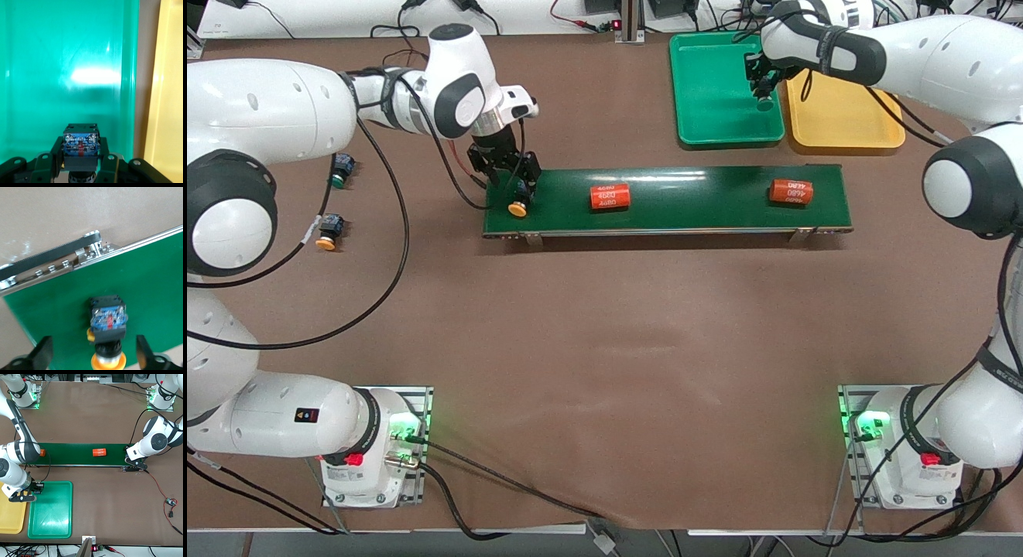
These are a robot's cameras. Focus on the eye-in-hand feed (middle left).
Operator: does the yellow-capped button located at (107, 321) sit further than 3.6 inches away from the lens
Robot: yes
Operator: Less than 11 inches from the camera: is that where the spot at (89, 197) is?
Robot: yes
Operator: Kindly provide the distance between the yellow-capped button located at (107, 321) and the spot at (121, 195).
Robot: Somewhere around 6.4 inches.
Operator: Of the two, the spot at (121, 195) and the spot at (53, 288), which is closest to the camera?
Robot: The nearer one is the spot at (53, 288).
Operator: Determine the distance from the spot at (89, 197) to the spot at (134, 315).
Robot: They're about 6.3 inches apart.
Operator: Let me know the depth of the spot at (135, 290).
Robot: About 6.9 inches from the camera.
Operator: What distance is the spot at (177, 310) from the camera at?
Robot: Maybe 7.4 inches.
Operator: depth from camera for the spot at (134, 315)
Robot: Roughly 7.3 inches.
